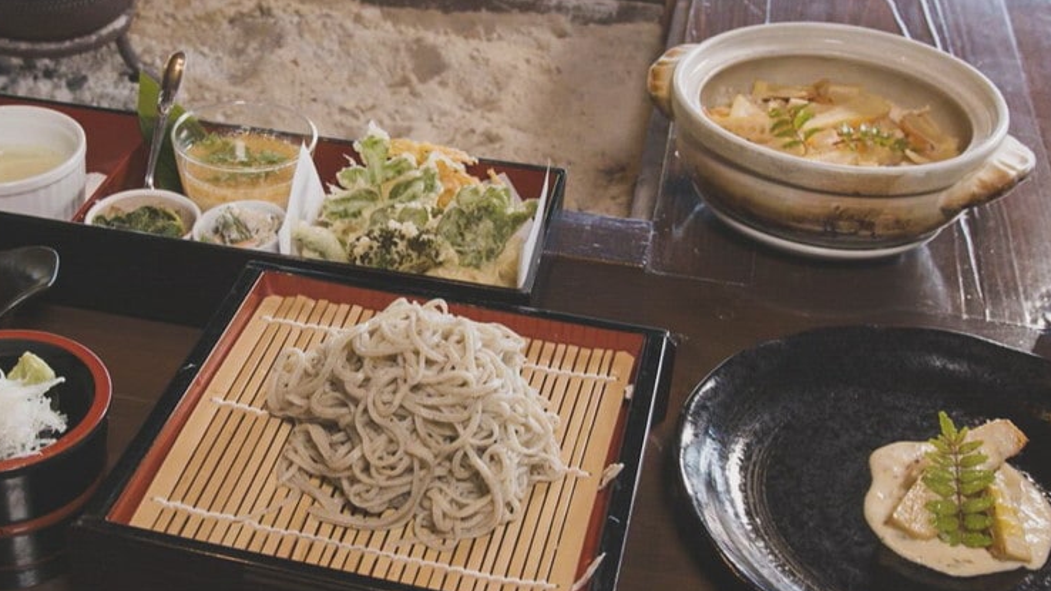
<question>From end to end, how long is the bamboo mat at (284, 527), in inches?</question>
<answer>7.1 in</answer>
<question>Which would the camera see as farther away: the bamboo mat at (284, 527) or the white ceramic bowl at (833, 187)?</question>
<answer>The white ceramic bowl</answer>
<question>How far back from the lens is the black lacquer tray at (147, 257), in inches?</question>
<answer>37.2 in</answer>
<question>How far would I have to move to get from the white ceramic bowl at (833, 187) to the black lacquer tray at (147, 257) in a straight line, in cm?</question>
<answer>33.7 cm</answer>
